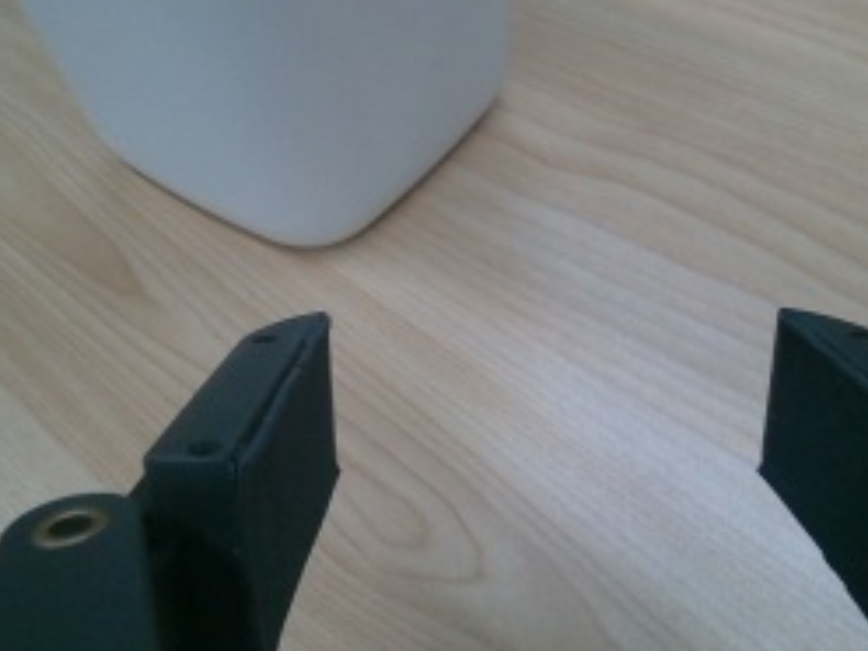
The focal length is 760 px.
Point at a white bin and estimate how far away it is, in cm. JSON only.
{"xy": [267, 19], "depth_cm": 15.3}
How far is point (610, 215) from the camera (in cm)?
21.6
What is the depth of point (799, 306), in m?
0.194
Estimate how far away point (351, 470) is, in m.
0.170
